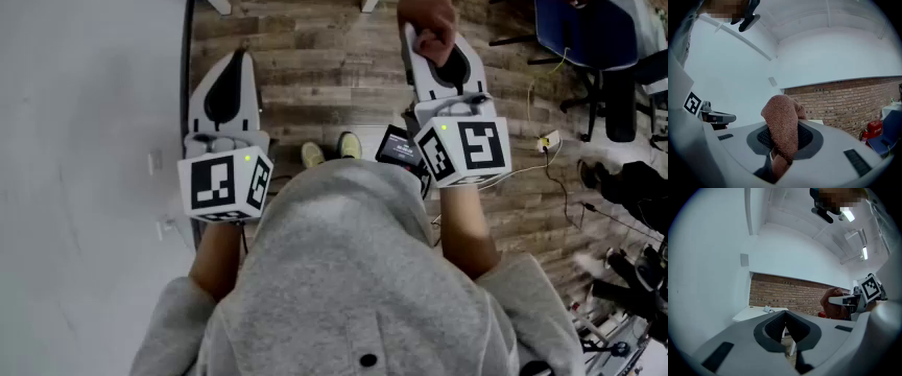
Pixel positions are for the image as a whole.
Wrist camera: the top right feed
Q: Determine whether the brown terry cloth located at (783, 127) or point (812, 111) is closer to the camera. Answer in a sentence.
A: Between point (812, 111) and the brown terry cloth located at (783, 127), the nearer to the camera turns out to be the brown terry cloth located at (783, 127).
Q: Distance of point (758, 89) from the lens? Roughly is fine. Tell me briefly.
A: Point (758, 89) is at a depth of 99 centimeters.
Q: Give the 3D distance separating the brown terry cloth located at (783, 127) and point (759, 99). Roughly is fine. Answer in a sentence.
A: The 3D distance between the brown terry cloth located at (783, 127) and point (759, 99) comes to 104 centimeters.
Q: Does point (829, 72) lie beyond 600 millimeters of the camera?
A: yes
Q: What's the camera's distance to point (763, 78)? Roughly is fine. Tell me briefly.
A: Measured from the camera, point (763, 78) is 114 centimeters away.
